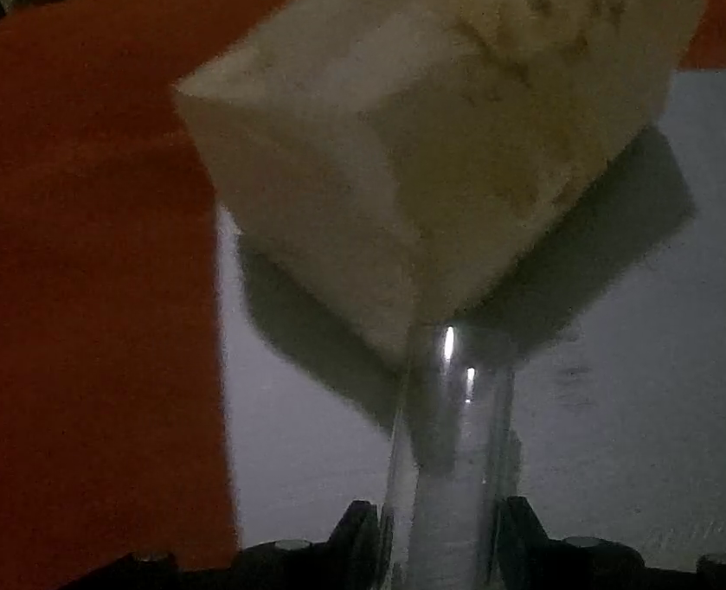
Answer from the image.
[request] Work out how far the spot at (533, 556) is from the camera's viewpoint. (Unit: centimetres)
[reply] 10.1 centimetres
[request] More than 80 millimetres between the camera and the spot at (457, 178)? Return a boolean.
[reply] true
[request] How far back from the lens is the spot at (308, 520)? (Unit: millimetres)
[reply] 182 millimetres
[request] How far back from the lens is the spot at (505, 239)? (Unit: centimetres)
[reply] 17.2 centimetres
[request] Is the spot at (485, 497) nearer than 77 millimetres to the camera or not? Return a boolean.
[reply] false
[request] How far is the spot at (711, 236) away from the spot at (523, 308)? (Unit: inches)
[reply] 2.9 inches
